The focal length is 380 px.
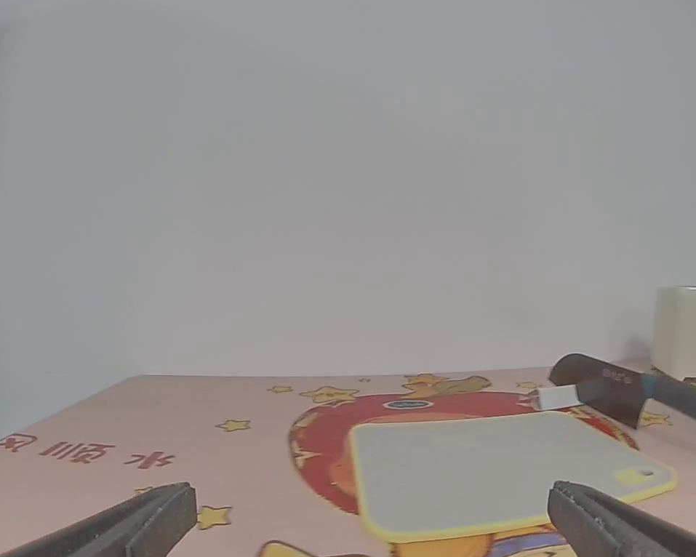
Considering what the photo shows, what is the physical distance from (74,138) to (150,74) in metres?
0.19

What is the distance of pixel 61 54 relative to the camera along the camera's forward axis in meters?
0.62

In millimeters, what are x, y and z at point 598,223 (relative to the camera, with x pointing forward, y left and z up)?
(680, -507, 119)

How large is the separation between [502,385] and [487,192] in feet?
1.14

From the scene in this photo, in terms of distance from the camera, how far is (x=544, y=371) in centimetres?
61.6

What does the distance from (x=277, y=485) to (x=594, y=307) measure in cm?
69.1

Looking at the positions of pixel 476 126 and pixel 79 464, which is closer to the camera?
pixel 79 464

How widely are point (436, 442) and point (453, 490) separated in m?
0.09

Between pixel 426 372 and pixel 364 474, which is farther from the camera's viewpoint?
pixel 426 372

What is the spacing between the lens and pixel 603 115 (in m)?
0.69

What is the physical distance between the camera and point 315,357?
0.63 meters

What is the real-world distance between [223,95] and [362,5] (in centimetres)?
32.9

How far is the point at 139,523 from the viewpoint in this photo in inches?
2.71

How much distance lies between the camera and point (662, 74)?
703 millimetres

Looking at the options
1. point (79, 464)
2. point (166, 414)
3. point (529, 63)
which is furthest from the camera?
point (529, 63)

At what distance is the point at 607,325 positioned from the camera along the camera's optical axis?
0.67 m

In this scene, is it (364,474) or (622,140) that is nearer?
(364,474)

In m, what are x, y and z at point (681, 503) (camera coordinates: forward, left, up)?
(0.181, -0.235, -0.155)

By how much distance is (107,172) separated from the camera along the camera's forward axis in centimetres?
62.1

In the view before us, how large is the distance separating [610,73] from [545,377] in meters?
0.70

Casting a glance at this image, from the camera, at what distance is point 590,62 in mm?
691

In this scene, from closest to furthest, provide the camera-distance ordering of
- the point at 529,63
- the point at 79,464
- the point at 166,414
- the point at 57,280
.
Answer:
the point at 79,464
the point at 166,414
the point at 57,280
the point at 529,63

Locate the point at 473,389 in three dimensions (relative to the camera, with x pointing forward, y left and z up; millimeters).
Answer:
(528, -185, -163)
